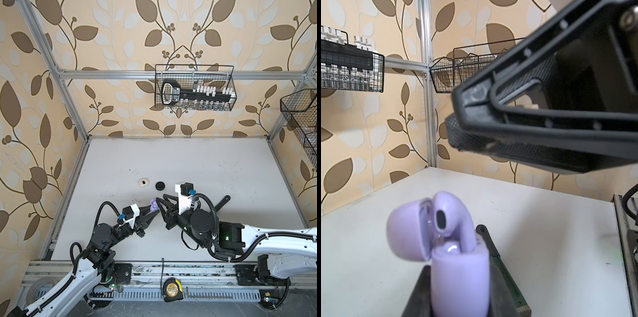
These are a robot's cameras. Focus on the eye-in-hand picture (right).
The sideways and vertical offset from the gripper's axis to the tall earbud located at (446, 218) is 0.4 centimetres left and 3.7 centimetres up.
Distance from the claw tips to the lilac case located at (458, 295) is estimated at 3.4 centimetres.
